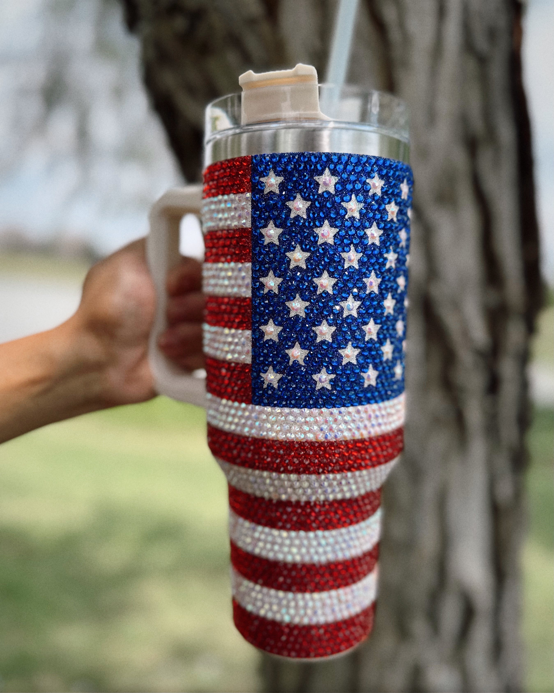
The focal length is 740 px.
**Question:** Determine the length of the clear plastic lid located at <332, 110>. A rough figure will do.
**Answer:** It comes to about 10 cm.

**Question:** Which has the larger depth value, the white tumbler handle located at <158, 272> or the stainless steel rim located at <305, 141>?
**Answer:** The farther one is the white tumbler handle.

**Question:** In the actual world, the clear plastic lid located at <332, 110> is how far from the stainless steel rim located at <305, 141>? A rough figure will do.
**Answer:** Roughly 6 cm in a straight line.

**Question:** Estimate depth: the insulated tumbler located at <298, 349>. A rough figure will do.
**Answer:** It's roughly 33 cm from the lens.

